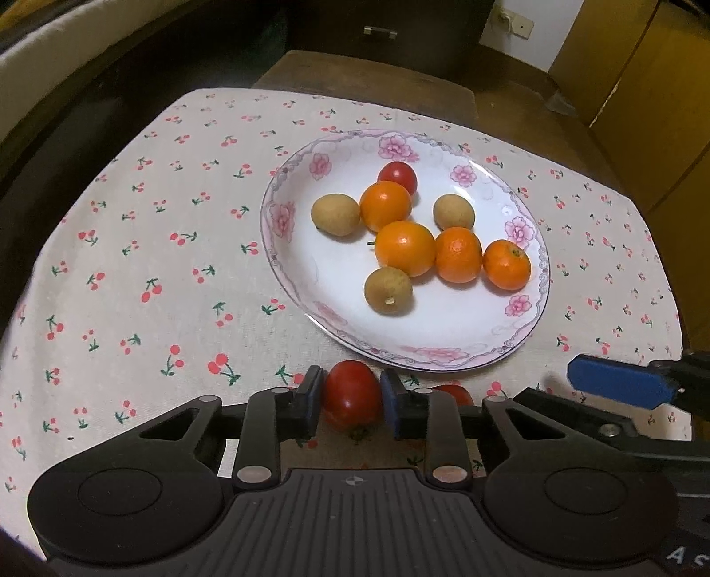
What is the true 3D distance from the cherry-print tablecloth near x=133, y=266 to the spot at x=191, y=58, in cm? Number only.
38.9
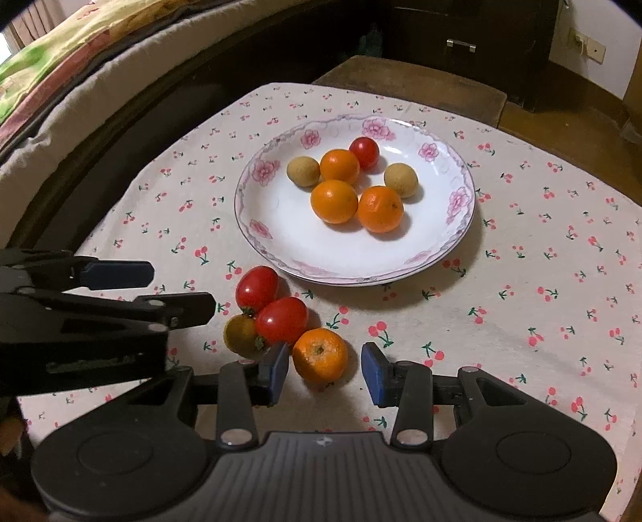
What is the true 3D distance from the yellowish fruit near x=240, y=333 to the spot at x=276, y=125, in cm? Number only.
26.0
